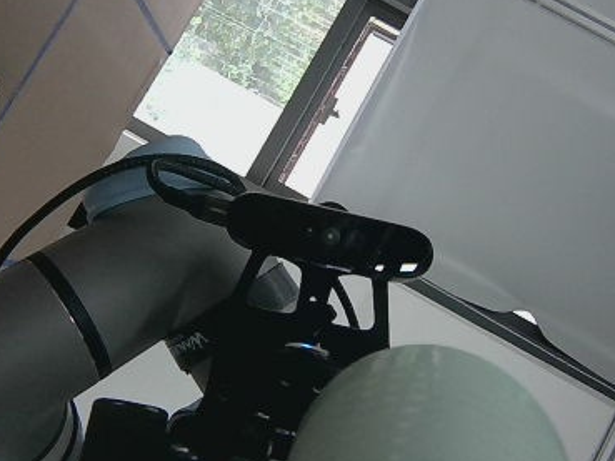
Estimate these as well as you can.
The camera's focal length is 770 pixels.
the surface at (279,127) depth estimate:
2706 millimetres
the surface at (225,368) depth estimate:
302 millimetres
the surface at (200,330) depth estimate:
411 millimetres
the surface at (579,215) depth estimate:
2482 millimetres
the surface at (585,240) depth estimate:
2478 millimetres
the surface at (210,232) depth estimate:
422 millimetres
